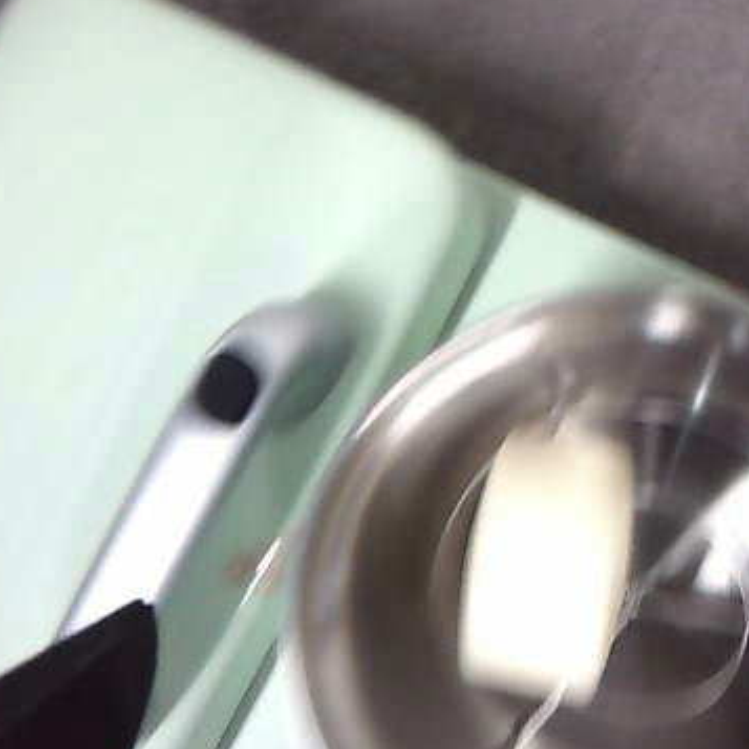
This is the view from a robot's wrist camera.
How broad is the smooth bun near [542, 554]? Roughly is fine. 4 cm
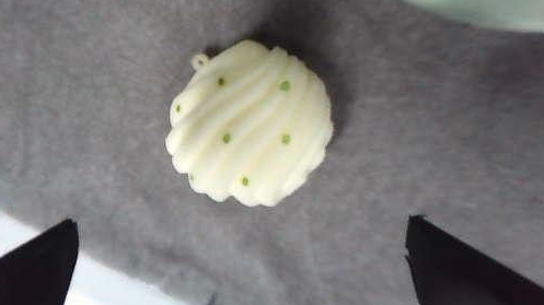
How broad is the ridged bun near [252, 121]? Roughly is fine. 5 cm
